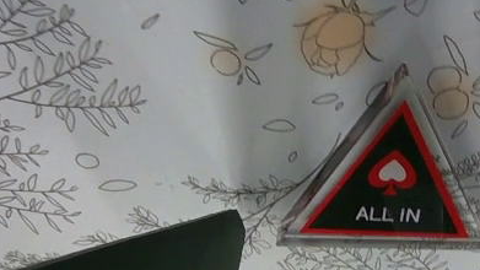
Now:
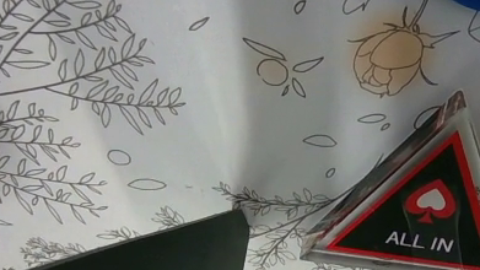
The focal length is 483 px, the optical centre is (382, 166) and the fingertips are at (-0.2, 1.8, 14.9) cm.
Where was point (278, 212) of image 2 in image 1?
[247, 202]
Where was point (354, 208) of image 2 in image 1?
[319, 189]
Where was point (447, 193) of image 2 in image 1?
[406, 163]
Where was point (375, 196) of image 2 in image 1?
[337, 174]
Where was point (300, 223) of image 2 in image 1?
[270, 210]
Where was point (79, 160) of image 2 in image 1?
[48, 167]
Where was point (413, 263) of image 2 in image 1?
[383, 237]
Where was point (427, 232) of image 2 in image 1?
[394, 204]
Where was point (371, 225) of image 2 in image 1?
[339, 203]
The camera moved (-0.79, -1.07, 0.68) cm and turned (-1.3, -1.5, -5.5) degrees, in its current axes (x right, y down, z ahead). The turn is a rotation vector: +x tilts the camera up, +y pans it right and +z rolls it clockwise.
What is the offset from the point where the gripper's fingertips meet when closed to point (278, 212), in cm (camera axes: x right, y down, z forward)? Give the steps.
Match in image 1: (247, 202)
Lens distortion: small
Corrected for the turn = (247, 202) rotated by (1.3, 1.5, 5.5) degrees = (258, 178)
Disparity in y = 178 - 212 = -34 px
Pixels from centre = 178 - 166 = 12 px
Depth = (focal length * move down - pixels from centre * move ahead) / disparity = (483 * (-1.07) - 12 * 0.68) / (-34) = (-516.81 - 8.16) / (-34) = -524.97 / (-34) = 15.4 cm
Right of the camera = (x - centre x) * depth / focal length = (278 - 382) * 15.4 / 483 = -3.3 cm
Down from the camera = (y - centre y) * depth / focal length = (212 - 166) * 15.4 / 483 = 1.5 cm
From the fingertips = (right, down, depth) - fingertips = (-3.3, 1.5, 15.4) - (-0.2, 1.8, 14.9) = (-3.1, -0.3, 0.5) cm
If I closed now, would that point be between the fingertips? maybe
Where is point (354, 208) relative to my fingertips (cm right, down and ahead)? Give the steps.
Match in image 1: (319, 189)
Lens distortion: small
Corrected for the turn = (319, 189) rotated by (1.3, 1.5, 5.5) degrees = (330, 172)
Disparity in y = 172 - 208 = -36 px
Pixels from centre = 172 - 166 = 6 px
Depth = (focal length * move down - pixels from centre * move ahead) / disparity = (483 * (-1.07) - 6 * 0.68) / (-36) = (-516.81 - 4.08) / (-36) = -520.89 / (-36) = 14.5 cm
Right of the camera = (x - centre x) * depth / focal length = (354 - 382) * 14.5 / 483 = -0.8 cm
Down from the camera = (y - centre y) * depth / focal length = (208 - 166) * 14.5 / 483 = 1.3 cm
From the fingertips = (right, down, depth) - fingertips = (-0.8, 1.3, 14.5) - (-0.2, 1.8, 14.9) = (-0.6, -0.5, -0.4) cm
If I closed now, would that point be between the fingertips? yes
